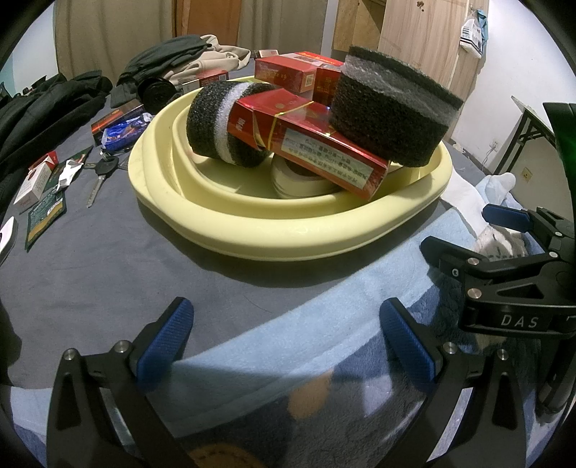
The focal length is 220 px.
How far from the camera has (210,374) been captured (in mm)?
86

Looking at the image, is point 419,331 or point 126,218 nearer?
point 419,331

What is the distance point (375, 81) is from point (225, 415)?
164 mm

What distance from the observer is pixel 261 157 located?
153 mm

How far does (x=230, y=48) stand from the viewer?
35.1cm

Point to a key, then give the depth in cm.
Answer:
(97, 180), 15.7 cm

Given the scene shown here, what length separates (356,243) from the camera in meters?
0.105

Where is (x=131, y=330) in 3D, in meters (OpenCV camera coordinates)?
(-0.087, 0.053, 0.096)

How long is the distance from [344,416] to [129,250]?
0.159 m

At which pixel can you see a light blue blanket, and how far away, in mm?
(306, 341), 100 mm

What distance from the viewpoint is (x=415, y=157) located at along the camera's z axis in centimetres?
9.6

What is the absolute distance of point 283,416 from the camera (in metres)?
0.076

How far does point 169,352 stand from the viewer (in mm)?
77

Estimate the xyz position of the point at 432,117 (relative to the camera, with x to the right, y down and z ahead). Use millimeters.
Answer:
(69, -56, 76)

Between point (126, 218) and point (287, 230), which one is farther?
point (126, 218)

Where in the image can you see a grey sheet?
(89,281)

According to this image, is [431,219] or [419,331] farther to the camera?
[431,219]

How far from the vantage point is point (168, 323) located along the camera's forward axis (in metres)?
0.081

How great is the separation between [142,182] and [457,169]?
0.305 meters

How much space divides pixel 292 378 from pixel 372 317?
5.2cm
